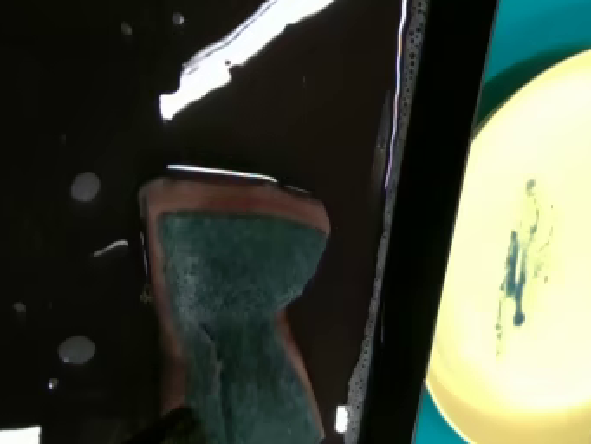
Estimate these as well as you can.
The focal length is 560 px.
I want to know how far point (6, 427) is from the camera. I need it in inches. Leave out the unit.
7.5

Estimate how far point (345, 61) lies from point (37, 39) in the physical scene. I need it in inches. Leave out the unit.
3.4

point (37, 39) further than 9 inches from cam
No

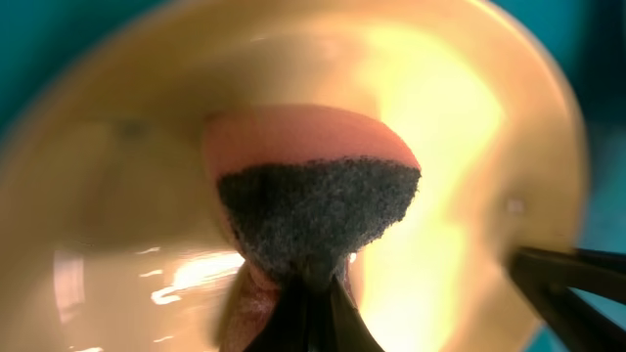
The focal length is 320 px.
I want to know how far point (391, 286) is from the camera. I need it in inches. Leave out the unit.
5.0

Estimate how far point (287, 244) lies from point (391, 286) in the physical scene. I need it in inches. Leave out the unit.
2.4

point (435, 93) further than 2 inches from cam
Yes

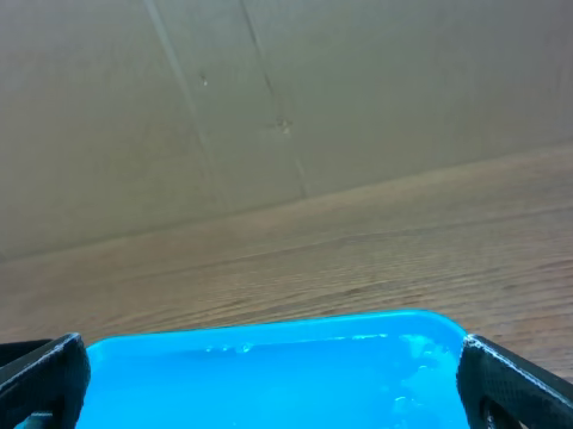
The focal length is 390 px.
I want to know how far point (496, 138) is from the camera. I need it in inches. Leave out the unit.
21.8

Estimate how far point (275, 250) lies from point (386, 179) in the physical scene. I need it in inches. Leave out the unit.
8.7

point (80, 246) further than 54 inches from cam
No

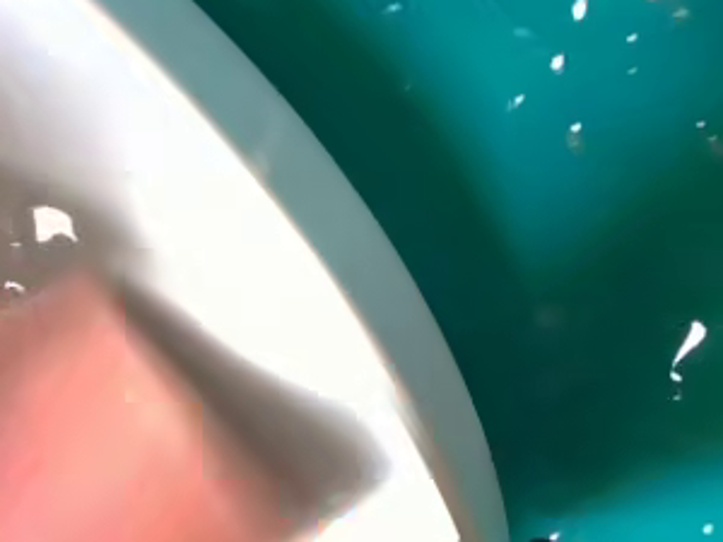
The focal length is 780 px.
I want to know how far point (206, 458) is from the camera. I need it in inches. Leave out the unit.
4.8

Estimate how far point (44, 102) lies from point (184, 172) in the physical scene. I need it in inches. Leave out the unit.
0.8

point (432, 196) further than 8 inches from cam
No

